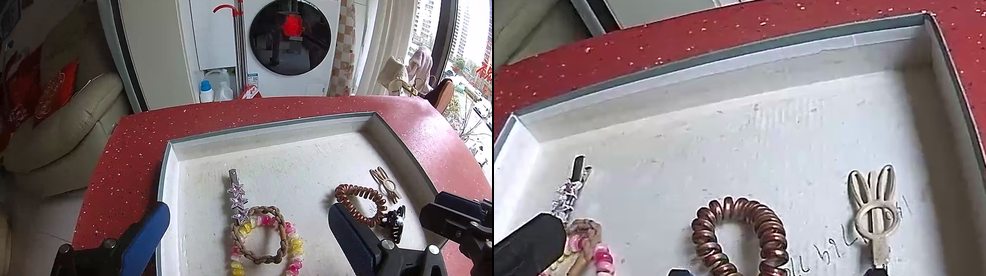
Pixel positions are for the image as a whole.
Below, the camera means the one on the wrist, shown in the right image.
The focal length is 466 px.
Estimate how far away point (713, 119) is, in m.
0.278
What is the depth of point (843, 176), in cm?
22.3
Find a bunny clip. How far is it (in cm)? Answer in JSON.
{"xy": [872, 213], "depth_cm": 20.1}
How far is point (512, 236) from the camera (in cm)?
14.8
